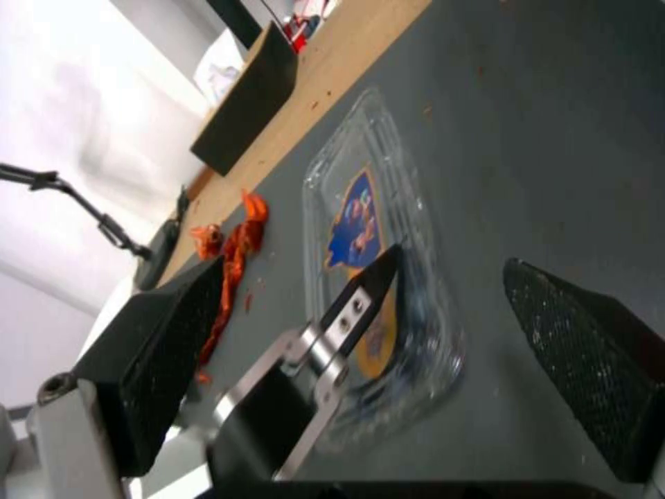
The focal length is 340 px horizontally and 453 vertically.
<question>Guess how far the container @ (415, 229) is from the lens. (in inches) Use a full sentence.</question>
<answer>The estimated depth of the container @ (415, 229) from the camera is 10.1 in.</answer>
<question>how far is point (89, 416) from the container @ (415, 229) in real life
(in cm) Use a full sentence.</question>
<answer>The actual distance between the container @ (415, 229) and point (89, 416) is close to 22.5 cm.</answer>
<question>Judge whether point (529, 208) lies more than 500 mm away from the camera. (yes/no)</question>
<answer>No.</answer>
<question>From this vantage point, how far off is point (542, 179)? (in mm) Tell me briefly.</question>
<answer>The camera is separated from point (542, 179) by 204 mm.</answer>
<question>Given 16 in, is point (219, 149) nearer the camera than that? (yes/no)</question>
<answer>No.</answer>
